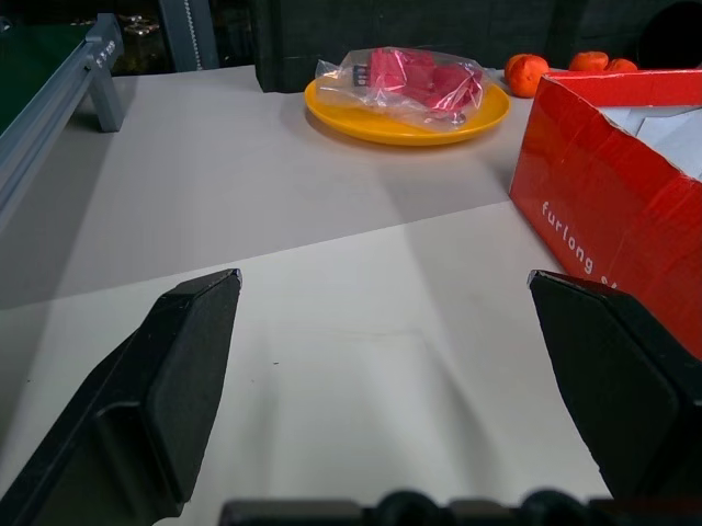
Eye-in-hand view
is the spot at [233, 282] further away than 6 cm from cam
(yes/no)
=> Yes
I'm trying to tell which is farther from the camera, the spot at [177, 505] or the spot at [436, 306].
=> The spot at [436, 306]
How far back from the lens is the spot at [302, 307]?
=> 21.5 cm
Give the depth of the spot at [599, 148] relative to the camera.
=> 21.0 cm
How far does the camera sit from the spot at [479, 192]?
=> 30.7 cm
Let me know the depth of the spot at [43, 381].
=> 17.6 cm
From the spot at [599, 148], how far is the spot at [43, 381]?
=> 27.1 cm
